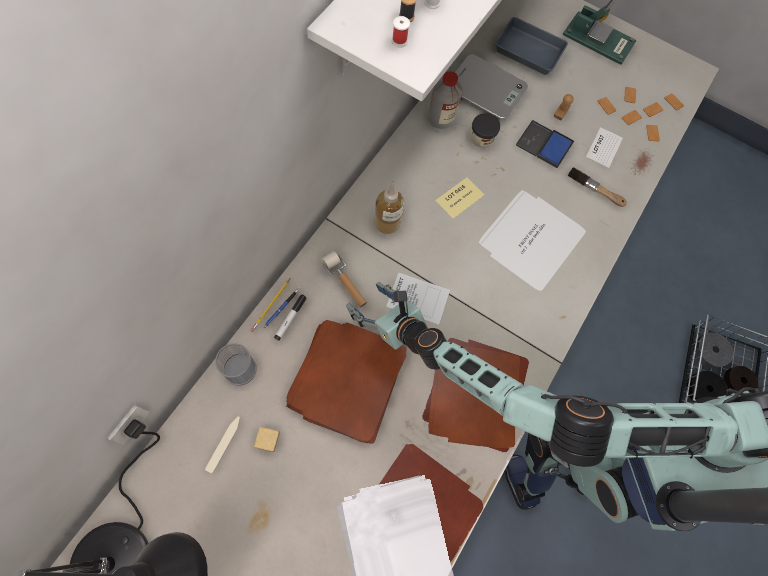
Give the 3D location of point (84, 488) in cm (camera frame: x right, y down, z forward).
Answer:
(-64.7, 43.3, 121.1)

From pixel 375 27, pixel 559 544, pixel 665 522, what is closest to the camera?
pixel 375 27

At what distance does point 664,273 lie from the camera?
242.3 cm

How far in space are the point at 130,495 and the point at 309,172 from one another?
33.77 inches

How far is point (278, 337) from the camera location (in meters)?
1.430

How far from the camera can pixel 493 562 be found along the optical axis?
196.9 cm

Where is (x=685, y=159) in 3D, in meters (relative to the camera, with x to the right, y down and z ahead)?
(1.424, -0.607, 2.648)

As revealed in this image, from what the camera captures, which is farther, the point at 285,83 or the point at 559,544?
the point at 559,544

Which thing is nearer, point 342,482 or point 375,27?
point 375,27

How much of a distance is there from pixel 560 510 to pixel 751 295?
50.03 inches

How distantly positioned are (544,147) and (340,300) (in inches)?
30.81

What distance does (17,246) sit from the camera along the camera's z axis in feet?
2.213

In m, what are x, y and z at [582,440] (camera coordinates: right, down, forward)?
(0.317, 0.244, 0.896)

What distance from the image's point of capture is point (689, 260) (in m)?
2.453

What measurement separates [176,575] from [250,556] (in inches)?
15.65

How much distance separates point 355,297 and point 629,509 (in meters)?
0.811

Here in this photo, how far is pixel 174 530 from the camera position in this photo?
1.269m

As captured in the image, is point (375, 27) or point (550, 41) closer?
point (375, 27)

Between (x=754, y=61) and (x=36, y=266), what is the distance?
2785 millimetres

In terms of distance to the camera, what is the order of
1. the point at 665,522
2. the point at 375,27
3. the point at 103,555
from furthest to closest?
the point at 103,555 → the point at 665,522 → the point at 375,27

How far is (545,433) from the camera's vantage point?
0.947 metres

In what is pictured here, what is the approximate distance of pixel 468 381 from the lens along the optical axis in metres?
1.054

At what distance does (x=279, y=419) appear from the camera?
137.2 cm
